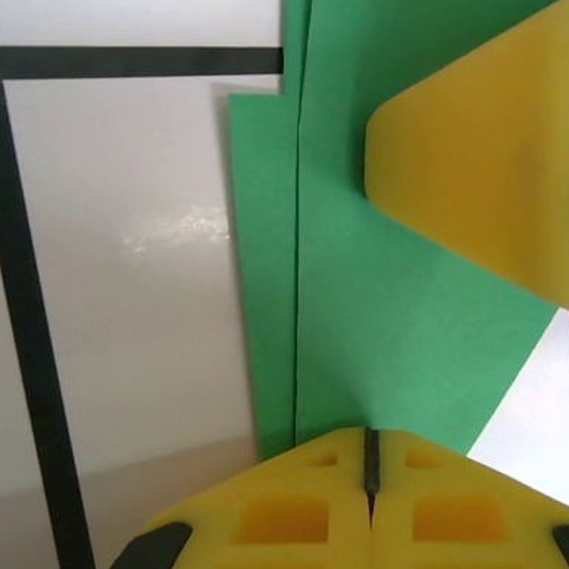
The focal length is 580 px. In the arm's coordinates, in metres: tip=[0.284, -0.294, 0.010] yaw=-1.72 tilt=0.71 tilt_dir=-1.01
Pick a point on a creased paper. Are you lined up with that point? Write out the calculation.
Creased paper: at (397, 333)
Going straight down, the gripper lands at: (361, 453)
Error right in the picture ≈ 0.006 m
Error up in the picture ≈ 0.019 m
Picture right, in the arm's axes = (cos(yaw), sin(yaw)) = (cos(-1.72), sin(-1.72)) = (-0.149, -0.989)
Picture up, in the arm's axes = (-sin(yaw), cos(yaw)) = (0.989, -0.149)
Move = error right × picture right + error up × picture up = 0.006 × (-0.149, -0.989) + 0.019 × (0.989, -0.149) = (0.018, -0.009) m
Target = tip + move = (0.284, -0.294) + (0.018, -0.009) = (0.302, -0.303) m
Distance to move = √(0.018² + (-0.009)²) = 0.02012 m
Lined up (within 0.02 m)? 0.02012 ≥ 0.02, so no
